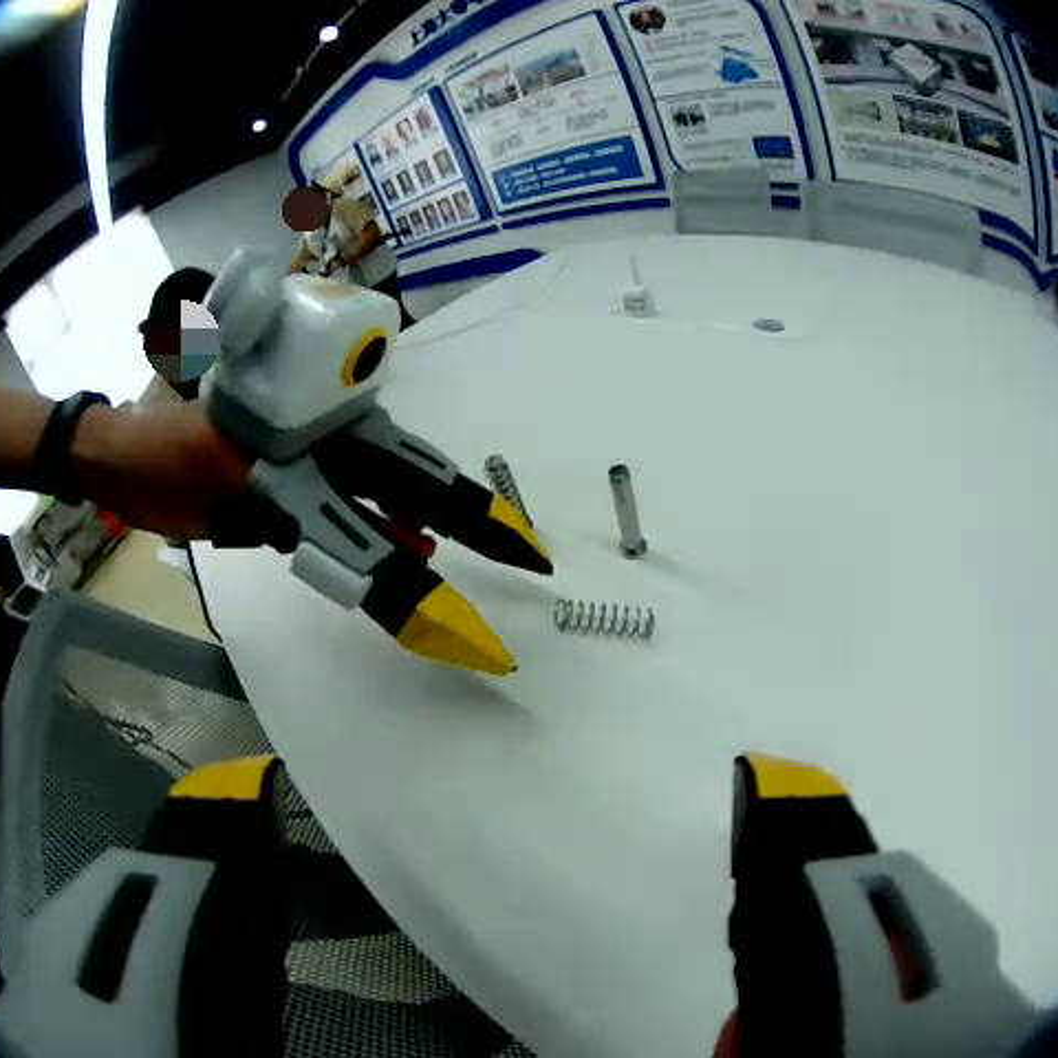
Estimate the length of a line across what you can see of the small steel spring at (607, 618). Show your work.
True size: about 5.5 cm
Endpoints: (553, 613), (654, 624)
Size in the image = sqrt((654 - 553)^2 + (624 - 613)^2) = 102 px
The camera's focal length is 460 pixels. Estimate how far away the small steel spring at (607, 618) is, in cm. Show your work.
Distance from the camera = focal length * true size / size in the image = 460 * 5.5 / 102 = 24.8 cm
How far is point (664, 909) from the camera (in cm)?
13.2
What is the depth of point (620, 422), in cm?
36.9
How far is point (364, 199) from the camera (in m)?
2.960
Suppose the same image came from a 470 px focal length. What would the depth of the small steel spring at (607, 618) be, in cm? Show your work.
Distance from the camera = focal length * true size / size in the image = 470 * 5.5 / 102 = 25.3 cm
